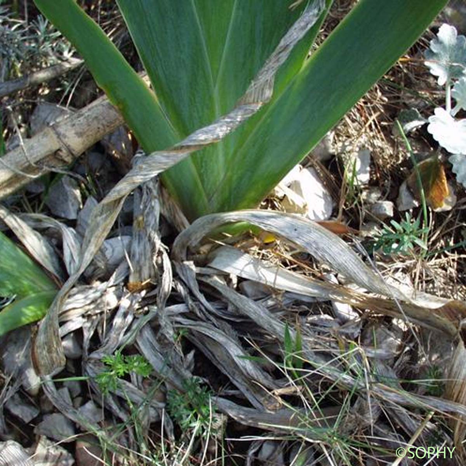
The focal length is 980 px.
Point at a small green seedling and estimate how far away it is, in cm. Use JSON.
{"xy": [191, 406], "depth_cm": 74.7}
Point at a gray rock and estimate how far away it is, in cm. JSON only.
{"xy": [313, 195], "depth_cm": 84.1}
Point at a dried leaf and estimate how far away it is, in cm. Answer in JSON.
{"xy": [430, 182], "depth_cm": 84.7}
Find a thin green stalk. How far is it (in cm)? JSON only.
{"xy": [419, 184], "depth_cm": 83.6}
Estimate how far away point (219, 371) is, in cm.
77.7
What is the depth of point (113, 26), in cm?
89.0
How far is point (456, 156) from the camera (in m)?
0.769
